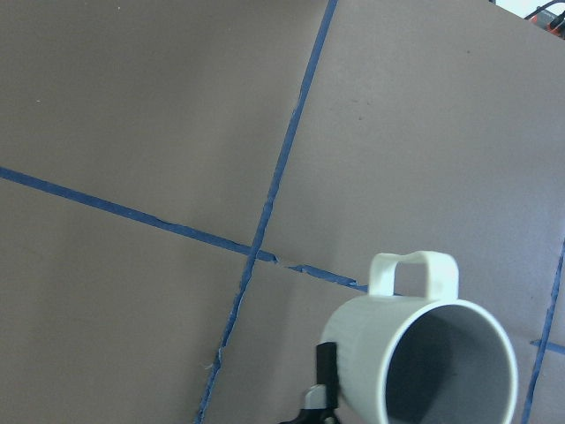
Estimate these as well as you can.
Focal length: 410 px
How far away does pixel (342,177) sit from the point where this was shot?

From the look of it, pixel (342,177) is 47.4 cm from the camera.

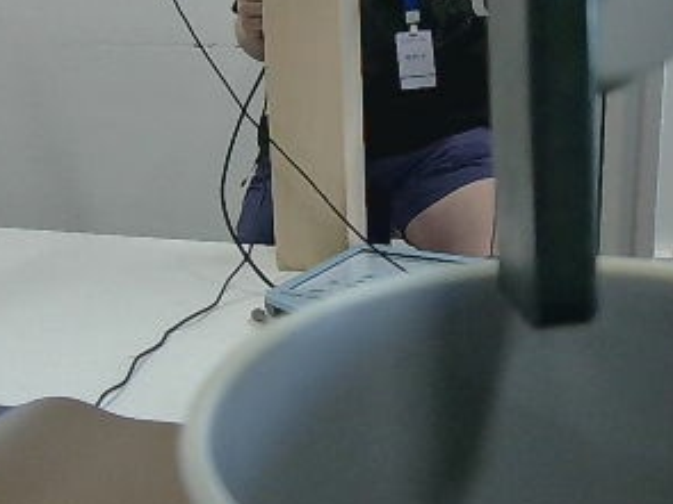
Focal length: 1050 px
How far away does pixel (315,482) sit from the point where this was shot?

From the look of it, pixel (315,482) is 13.3 cm from the camera.

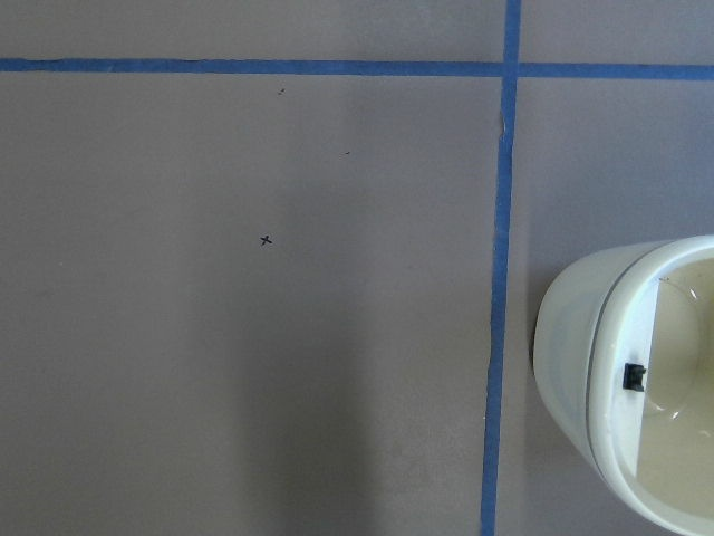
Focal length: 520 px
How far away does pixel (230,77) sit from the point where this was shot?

From the look of it, pixel (230,77) is 37.2 cm from the camera.

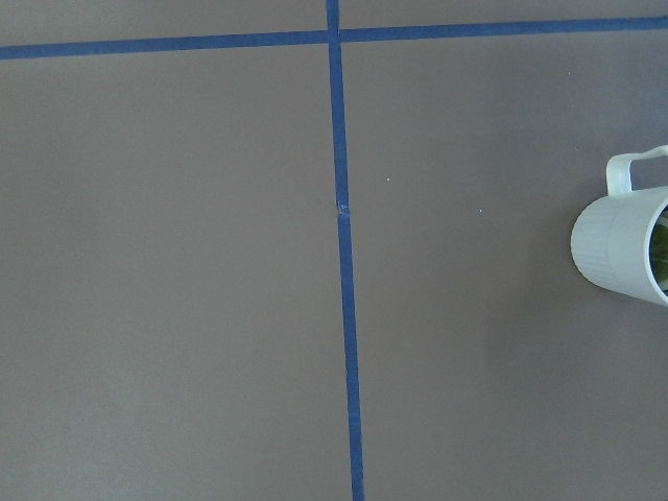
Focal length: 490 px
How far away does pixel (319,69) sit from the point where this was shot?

From the look of it, pixel (319,69) is 37.9 cm from the camera.

